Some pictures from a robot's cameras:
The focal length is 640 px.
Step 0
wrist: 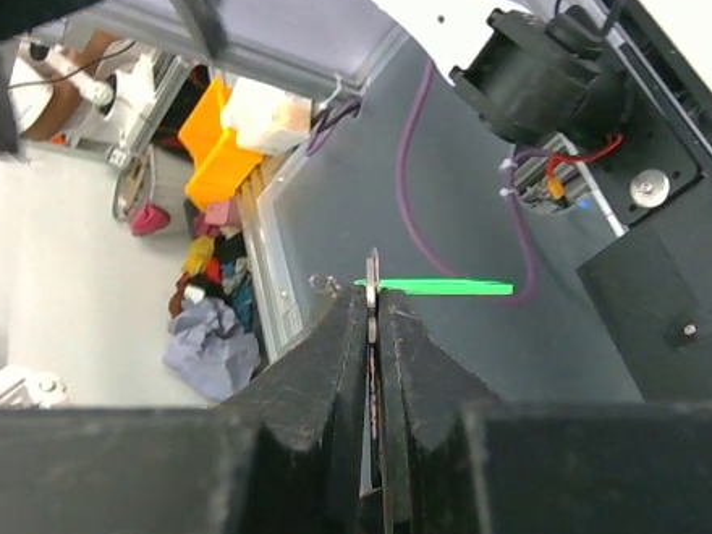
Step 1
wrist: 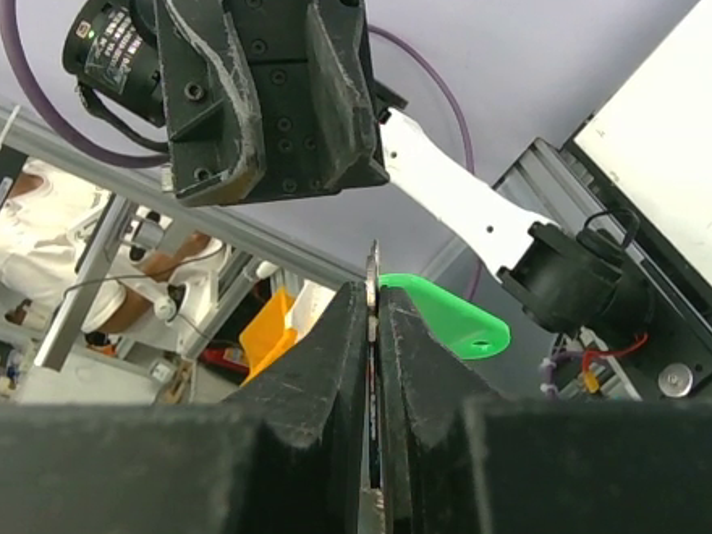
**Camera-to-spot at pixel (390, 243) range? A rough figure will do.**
0.85 metres

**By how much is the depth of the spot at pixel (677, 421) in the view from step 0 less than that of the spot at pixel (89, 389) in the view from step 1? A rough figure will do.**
2.68 metres

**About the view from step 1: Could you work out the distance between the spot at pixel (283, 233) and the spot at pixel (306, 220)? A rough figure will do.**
0.03 metres

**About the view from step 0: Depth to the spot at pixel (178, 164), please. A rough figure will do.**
2.65 metres

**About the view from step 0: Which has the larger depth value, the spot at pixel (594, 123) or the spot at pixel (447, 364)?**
the spot at pixel (594, 123)

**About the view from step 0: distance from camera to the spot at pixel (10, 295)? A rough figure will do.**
2.27 metres

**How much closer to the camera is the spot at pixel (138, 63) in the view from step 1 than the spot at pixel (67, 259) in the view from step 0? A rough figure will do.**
2.16 metres

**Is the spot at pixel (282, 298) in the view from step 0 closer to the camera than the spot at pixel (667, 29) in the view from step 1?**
no

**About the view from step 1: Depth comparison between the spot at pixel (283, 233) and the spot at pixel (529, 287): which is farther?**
the spot at pixel (283, 233)

